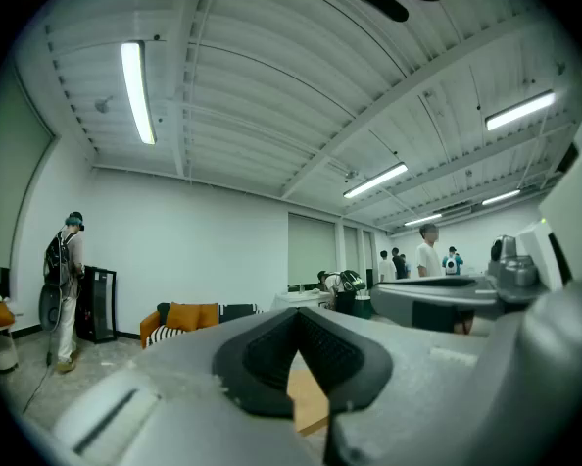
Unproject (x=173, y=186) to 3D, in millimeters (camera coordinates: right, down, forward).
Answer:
(-1998, -787, 2100)

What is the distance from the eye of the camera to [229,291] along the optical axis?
219.5cm

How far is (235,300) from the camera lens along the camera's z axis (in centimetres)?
219.9

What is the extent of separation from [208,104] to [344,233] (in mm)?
3967

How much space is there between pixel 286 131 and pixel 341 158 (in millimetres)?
919

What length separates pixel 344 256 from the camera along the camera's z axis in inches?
142.35

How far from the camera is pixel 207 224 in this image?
7.451ft

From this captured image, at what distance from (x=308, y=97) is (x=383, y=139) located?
1.137 m

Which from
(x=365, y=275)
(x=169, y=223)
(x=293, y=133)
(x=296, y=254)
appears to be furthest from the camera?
(x=365, y=275)

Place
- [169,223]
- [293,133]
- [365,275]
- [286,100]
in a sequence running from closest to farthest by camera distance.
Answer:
[286,100], [293,133], [169,223], [365,275]

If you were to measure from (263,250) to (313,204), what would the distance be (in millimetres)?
1501

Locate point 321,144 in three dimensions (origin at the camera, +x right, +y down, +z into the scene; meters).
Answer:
(0.409, -1.180, 1.789)

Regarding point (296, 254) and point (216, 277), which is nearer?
point (216, 277)

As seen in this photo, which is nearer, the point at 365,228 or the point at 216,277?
the point at 216,277

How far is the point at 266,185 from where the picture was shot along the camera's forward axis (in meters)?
2.750

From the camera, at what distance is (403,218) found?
144.34 inches

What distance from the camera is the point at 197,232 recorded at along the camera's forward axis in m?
2.169

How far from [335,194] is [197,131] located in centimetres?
269.9

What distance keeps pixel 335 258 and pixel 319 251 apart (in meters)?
0.528

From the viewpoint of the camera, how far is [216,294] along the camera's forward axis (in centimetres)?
208.1

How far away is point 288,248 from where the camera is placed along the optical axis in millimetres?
3036

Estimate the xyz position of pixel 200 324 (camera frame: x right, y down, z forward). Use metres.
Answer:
(-1.207, 1.211, 1.616)

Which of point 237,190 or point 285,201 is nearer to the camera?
point 237,190
